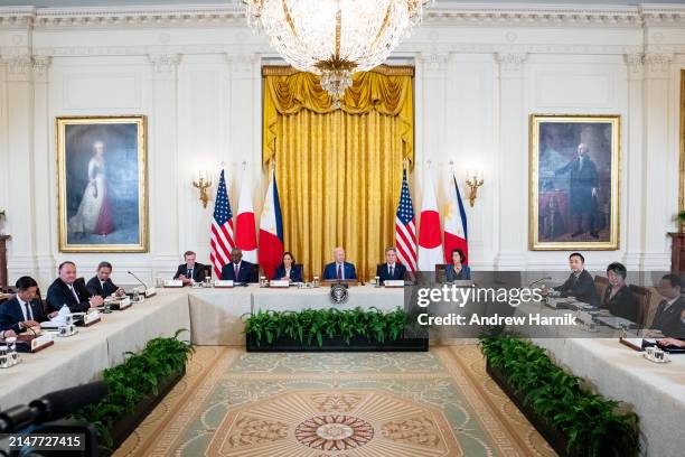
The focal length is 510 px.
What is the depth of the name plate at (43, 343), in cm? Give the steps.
Edge pixels: (30, 347), (53, 338)
Actual span ≈ 20.2 cm
Span in pixels = √((53 - 30)² + (347 - 338)²) = 25 px
Depth = focal length × actual span / span in pixels = 510 × 20.2 / 25 = 412.1 cm
